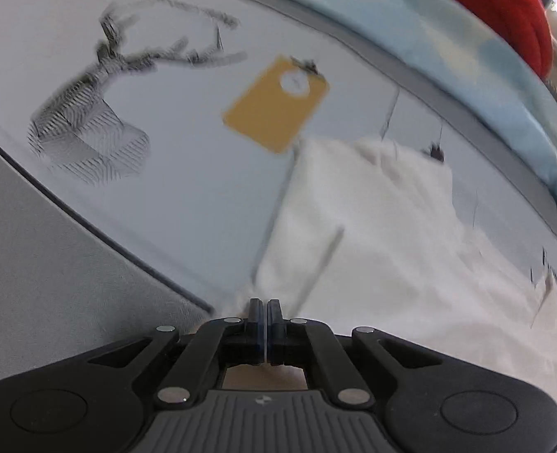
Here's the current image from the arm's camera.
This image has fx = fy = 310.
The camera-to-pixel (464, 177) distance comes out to 30.5 centimetres.
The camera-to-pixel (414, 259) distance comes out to 22.3 centimetres.
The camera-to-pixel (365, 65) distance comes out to 32.1 centimetres.
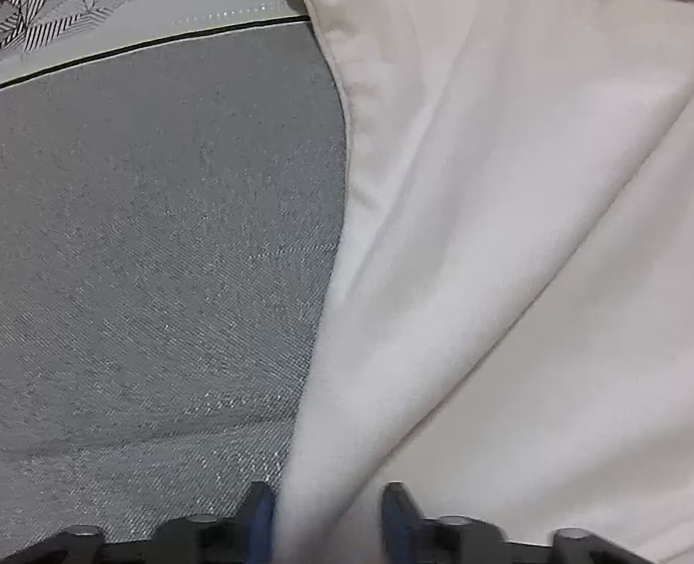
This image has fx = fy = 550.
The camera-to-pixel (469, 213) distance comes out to 20.6 centimetres.
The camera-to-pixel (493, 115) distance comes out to 23.1 centimetres.
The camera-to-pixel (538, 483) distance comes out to 15.9 centimetres.
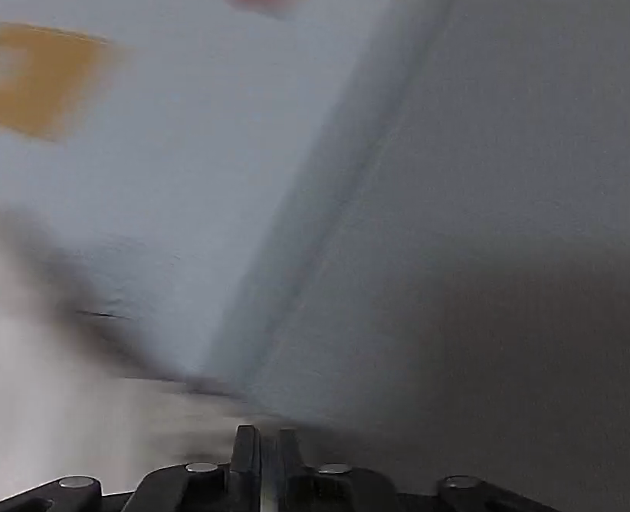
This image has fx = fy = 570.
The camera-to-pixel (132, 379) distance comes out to 18.3 centimetres.
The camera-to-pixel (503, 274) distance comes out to 17.5 centimetres.
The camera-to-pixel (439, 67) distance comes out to 20.7 centimetres.
